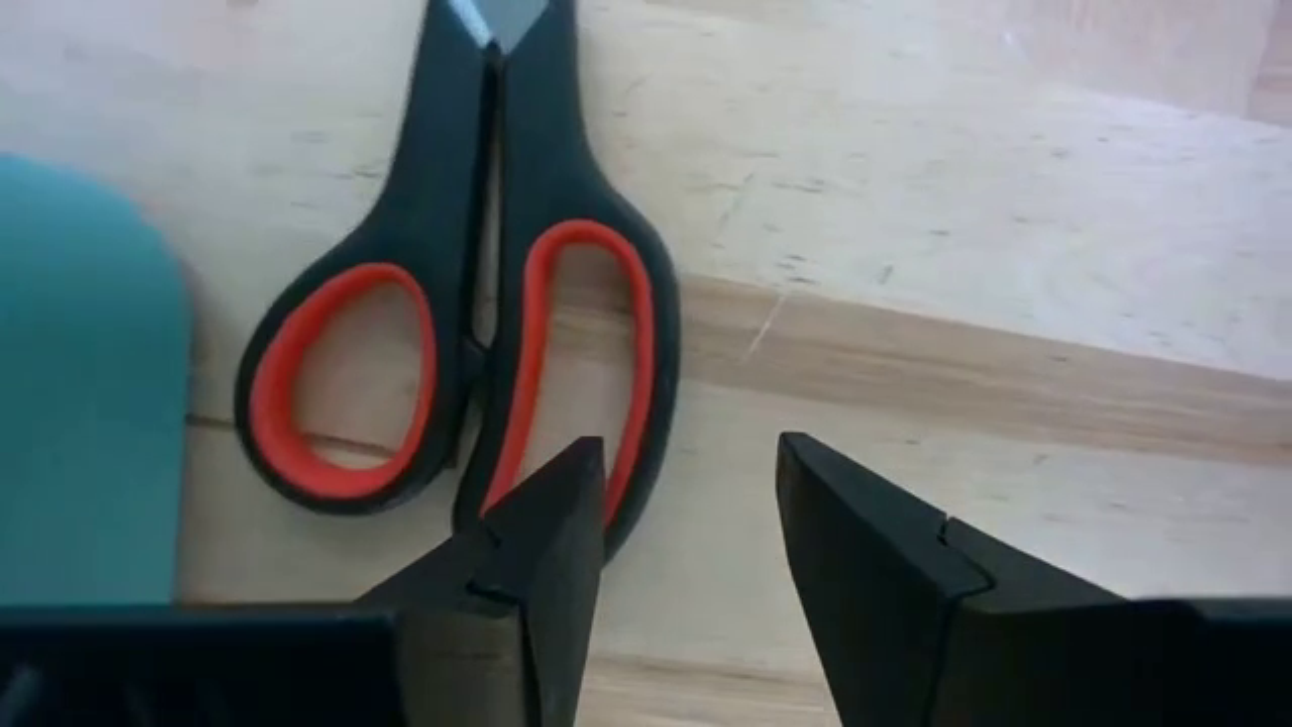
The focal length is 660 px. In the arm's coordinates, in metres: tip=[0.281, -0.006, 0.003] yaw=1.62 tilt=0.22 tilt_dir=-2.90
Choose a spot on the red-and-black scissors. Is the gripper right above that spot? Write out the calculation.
Red-and-black scissors: pixel (495, 67)
Where the gripper would land: (703, 445)
Offset right in the picture ≈ -0.036 m
Offset up in the picture ≈ 0.065 m
Picture right, in the arm's axes = (cos(yaw), sin(yaw)) = (cos(1.62), sin(1.62)) = (-0.049, 0.999)
Picture up, in the arm's axes = (-sin(yaw), cos(yaw)) = (-0.999, -0.049)
Move = offset right × picture right + offset up × picture up = -0.036 × (-0.049, 0.999) + 0.065 × (-0.999, -0.049) = (-0.063, -0.039) m
New position = tip + move = (0.281, -0.006) + (-0.063, -0.039) = (0.218, -0.045) m
Distance to move = √((-0.063)² + (-0.039)²) = 0.074 m
Lined up (within 0.02 m)? 0.074 ≥ 0.02, so no
